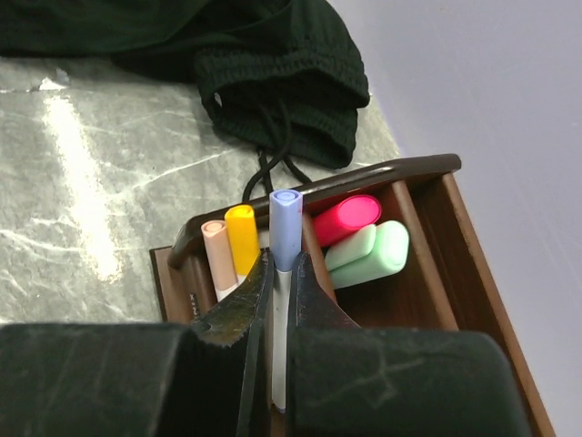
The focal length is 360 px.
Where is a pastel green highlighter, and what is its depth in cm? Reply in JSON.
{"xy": [373, 254], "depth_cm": 15.2}
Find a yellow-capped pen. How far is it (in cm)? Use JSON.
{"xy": [239, 218], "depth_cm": 14.7}
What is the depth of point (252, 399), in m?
0.06
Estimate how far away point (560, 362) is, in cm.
29.6
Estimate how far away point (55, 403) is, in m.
0.03
